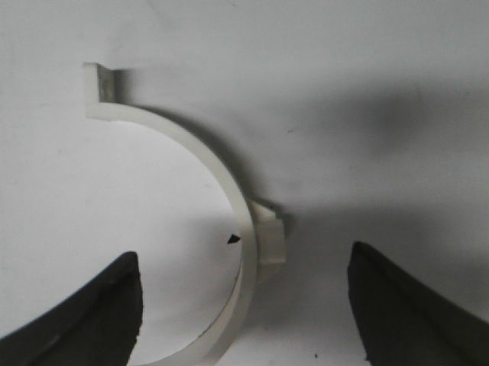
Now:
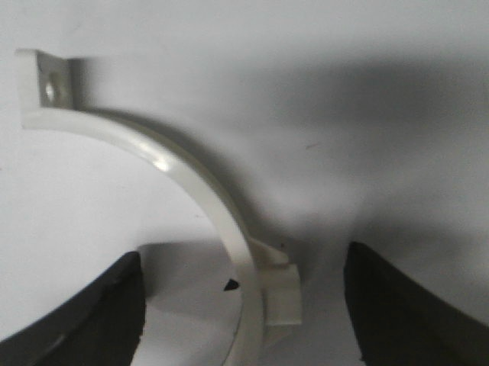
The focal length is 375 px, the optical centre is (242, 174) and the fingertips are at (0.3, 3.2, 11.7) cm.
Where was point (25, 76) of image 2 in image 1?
[89, 81]
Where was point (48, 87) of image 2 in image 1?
[101, 89]
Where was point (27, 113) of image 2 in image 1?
[89, 106]
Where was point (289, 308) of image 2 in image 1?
[277, 249]
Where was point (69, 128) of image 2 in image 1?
[119, 117]
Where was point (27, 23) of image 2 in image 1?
[84, 44]
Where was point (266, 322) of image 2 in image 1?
[259, 262]
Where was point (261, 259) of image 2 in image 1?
[257, 215]
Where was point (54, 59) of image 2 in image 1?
[106, 70]
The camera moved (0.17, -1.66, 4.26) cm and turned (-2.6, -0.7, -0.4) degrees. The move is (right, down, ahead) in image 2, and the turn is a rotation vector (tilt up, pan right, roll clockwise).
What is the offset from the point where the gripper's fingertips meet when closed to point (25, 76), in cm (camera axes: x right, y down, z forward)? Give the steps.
Match in image 1: (89, 81)
Lens distortion: small
With the camera's turn undone = (89, 81) rotated by (2.6, 0.7, 0.4) degrees = (93, 62)
Shift in x = 93 - 25 = 68 px
Pixels from centre = 93 - 242 = -149 px
Depth = (focal length × move right - pixels from centre × move ahead) / shift = (375 × 0.17 - (-149) × 4.26) / 68 = (63.75 - (-634.74)) / 68 = 698.49 / 68 = 10.3 cm
Right of the camera = (x - centre x) × depth / focal length = (25 - 242) × 10.3 / 375 = -6.0 cm
Down from the camera = (y - centre y) × depth / focal length = (76 - 174) × 10.3 / 375 = -2.7 cm
From the fingertips = (right, down, depth) - fingertips = (-6.0, -2.7, 10.3) - (0.3, 3.2, 11.7) = (-6.3, -5.9, -1.4) cm
Would closing now pinch that exact spot? no
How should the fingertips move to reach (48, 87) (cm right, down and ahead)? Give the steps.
Match in image 1: (101, 89)
Lens distortion: small
With the camera's turn undone = (101, 89) rotated by (2.6, 0.7, 0.4) degrees = (105, 70)
Shift in x = 105 - 48 = 57 px
Pixels from centre = 105 - 242 = -137 px
Depth = (focal length × move right - pixels from centre × move ahead) / shift = (375 × 0.17 - (-137) × 4.26) / 57 = (63.75 - (-583.62)) / 57 = 647.37 / 57 = 11.4 cm
Right of the camera = (x - centre x) × depth / focal length = (48 - 242) × 11.4 / 375 = -5.9 cm
Down from the camera = (y - centre y) × depth / focal length = (87 - 174) × 11.4 / 375 = -2.6 cm
From the fingertips = (right, down, depth) - fingertips = (-5.9, -2.6, 11.4) - (0.3, 3.2, 11.7) = (-6.2, -5.8, -0.3) cm
Would closing now pinch that exact spot? no
